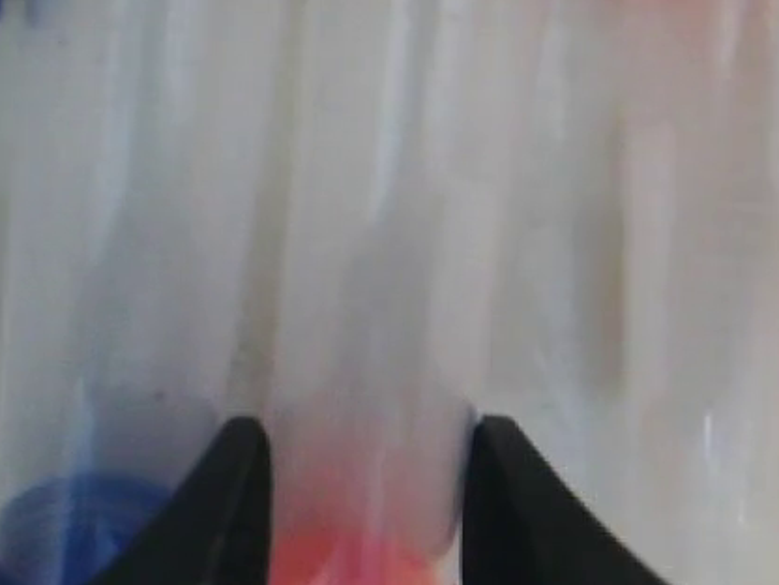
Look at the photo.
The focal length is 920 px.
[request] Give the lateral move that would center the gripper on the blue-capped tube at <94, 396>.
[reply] The side-to-side move that centers the gripper on the blue-capped tube at <94, 396> is 1.4 in to the left.
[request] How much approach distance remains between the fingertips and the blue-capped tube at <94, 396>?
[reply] In the gripper's forward direction, the gap from the tips to the blue-capped tube at <94, 396> measures 0.3 in.
